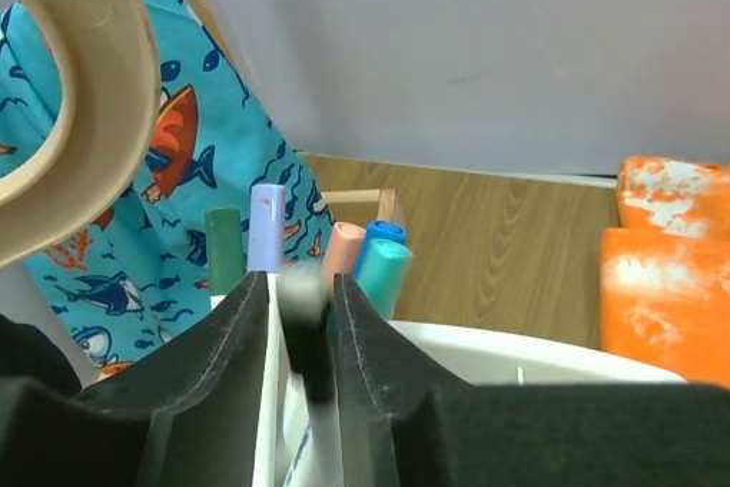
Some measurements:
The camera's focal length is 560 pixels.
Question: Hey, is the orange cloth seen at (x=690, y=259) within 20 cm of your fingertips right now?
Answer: no

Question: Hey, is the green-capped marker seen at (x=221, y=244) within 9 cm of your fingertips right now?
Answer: yes

